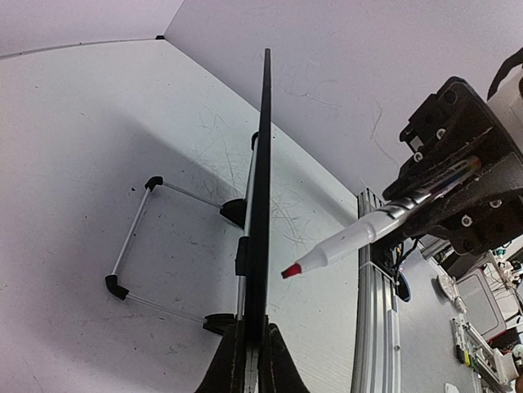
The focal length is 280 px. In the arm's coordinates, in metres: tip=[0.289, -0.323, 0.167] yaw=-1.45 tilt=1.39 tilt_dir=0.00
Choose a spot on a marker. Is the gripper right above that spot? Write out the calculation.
Marker: at (377, 224)
Going straight down, the gripper lands at: (144, 386)
Error right in the image ≈ 0.017 m
Error up in the image ≈ 0.022 m
Image right, in the arm's axes = (cos(yaw), sin(yaw)) = (cos(-1.45), sin(-1.45)) = (0.121, -0.993)
Image up, in the arm's axes = (-sin(yaw), cos(yaw)) = (0.993, 0.121)
Move = error right * image right + error up * image up = 0.017 * (0.121, -0.993) + 0.022 * (0.993, 0.121) = (0.024, -0.014) m
New position = tip + move = (0.289, -0.323) + (0.024, -0.014) = (0.313, -0.337) m
Length of the move = sqrt(0.024^2 + (-0.014)^2) = 0.028 m
Lined up (within 0.02 m)? 0.028 >= 0.02, so no
